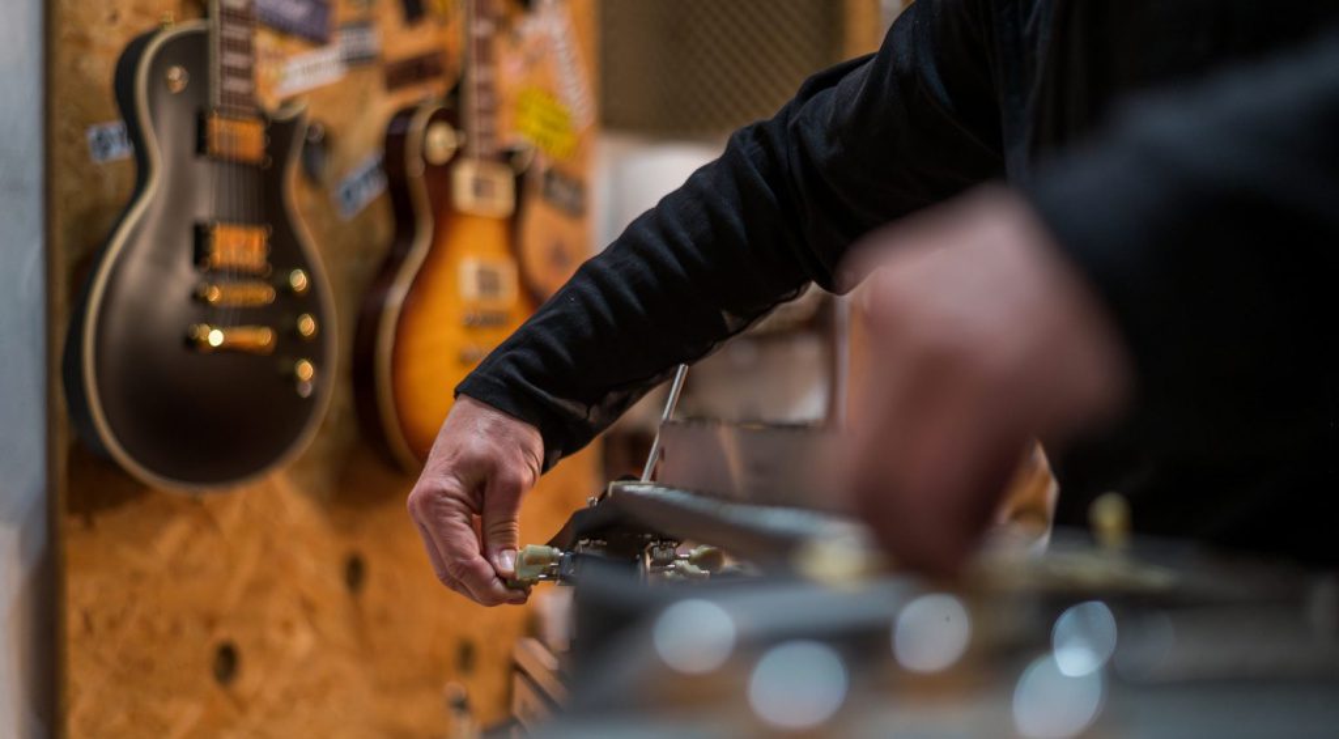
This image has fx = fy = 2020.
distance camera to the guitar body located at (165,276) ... 195.8 cm
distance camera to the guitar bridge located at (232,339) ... 204.9 cm
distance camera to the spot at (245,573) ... 220.5 cm
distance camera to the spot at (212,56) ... 200.0 cm
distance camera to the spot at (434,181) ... 232.6 cm
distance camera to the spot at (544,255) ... 273.3 cm
